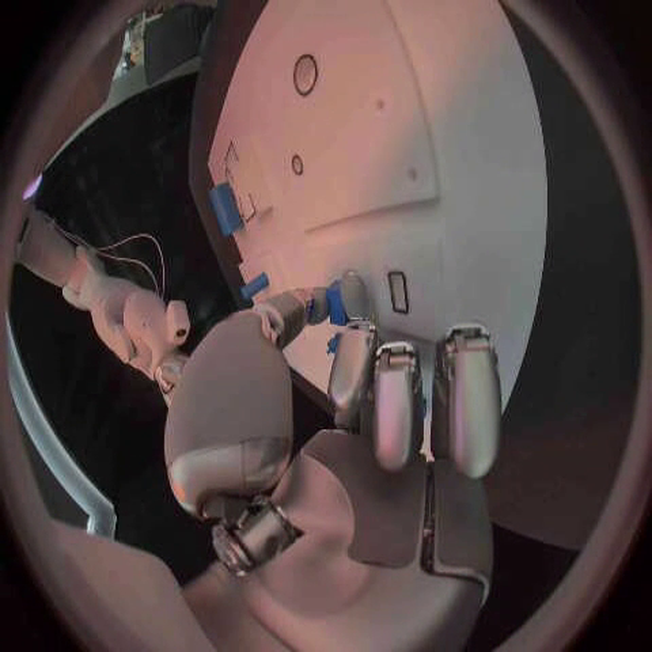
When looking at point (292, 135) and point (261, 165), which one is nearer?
point (292, 135)

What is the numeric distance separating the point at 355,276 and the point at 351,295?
11mm

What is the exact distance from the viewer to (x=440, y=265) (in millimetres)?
84

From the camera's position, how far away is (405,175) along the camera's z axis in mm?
71

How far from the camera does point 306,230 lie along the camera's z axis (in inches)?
5.53

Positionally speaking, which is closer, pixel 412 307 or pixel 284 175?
pixel 412 307

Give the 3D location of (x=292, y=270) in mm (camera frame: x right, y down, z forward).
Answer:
(-38, -48, 194)

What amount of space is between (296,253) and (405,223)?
4.43 inches

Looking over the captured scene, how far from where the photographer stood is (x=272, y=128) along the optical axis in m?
0.11

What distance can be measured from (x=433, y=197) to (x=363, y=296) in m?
0.07

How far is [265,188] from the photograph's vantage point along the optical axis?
154 millimetres

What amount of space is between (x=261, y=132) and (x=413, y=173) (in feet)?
0.43

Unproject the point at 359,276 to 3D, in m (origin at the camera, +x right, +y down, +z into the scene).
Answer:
(0.021, -0.028, 0.124)

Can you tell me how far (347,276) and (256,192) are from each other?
0.12 meters

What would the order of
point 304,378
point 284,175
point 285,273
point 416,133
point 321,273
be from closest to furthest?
point 416,133 → point 284,175 → point 321,273 → point 285,273 → point 304,378

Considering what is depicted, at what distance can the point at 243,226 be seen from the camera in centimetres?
24.3

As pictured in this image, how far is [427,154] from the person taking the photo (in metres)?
0.06

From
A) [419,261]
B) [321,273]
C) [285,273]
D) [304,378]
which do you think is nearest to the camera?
[419,261]

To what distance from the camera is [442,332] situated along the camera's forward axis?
98 mm

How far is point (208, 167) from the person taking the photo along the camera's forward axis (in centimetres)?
25.8

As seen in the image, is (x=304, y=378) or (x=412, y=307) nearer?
(x=412, y=307)

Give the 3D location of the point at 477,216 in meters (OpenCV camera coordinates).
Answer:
(0.066, -0.039, 0.061)

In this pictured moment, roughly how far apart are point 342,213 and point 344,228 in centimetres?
1.3
